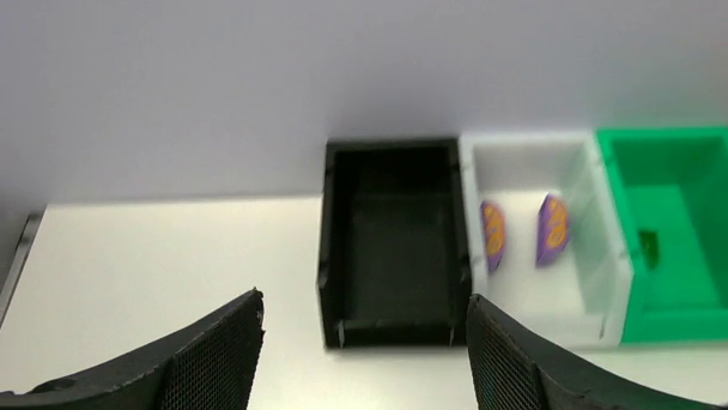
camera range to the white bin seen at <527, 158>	43.9 cm.
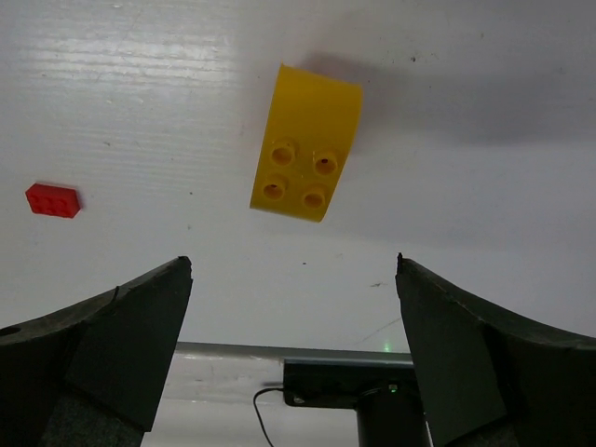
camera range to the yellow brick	13.2 cm.
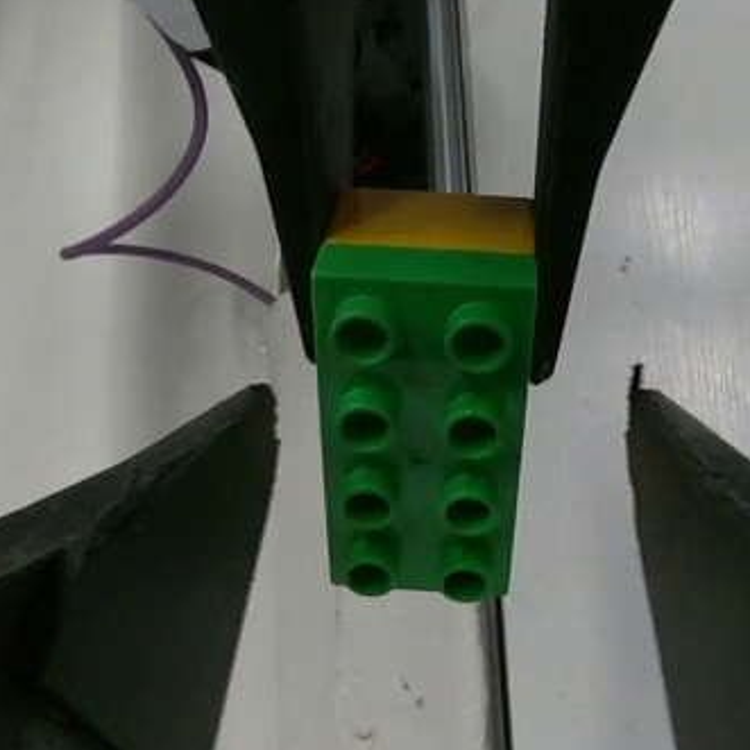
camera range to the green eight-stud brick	13.1 cm.
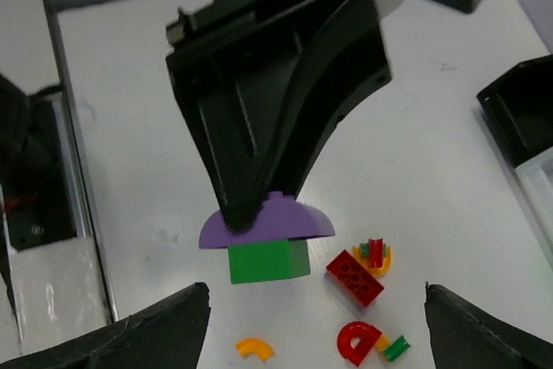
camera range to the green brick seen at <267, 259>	19.1 cm.
